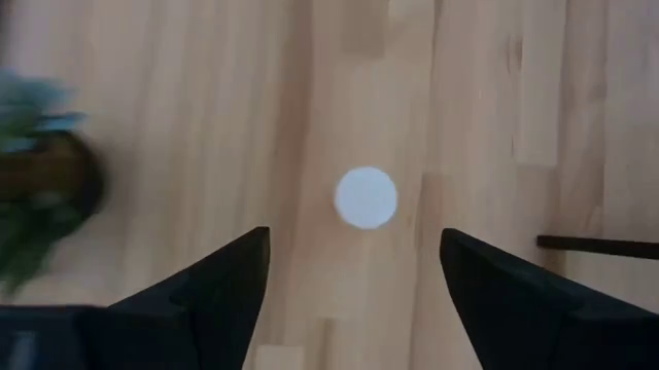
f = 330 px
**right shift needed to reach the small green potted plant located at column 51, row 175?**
No.

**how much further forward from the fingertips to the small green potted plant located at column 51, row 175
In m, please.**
0.099 m.

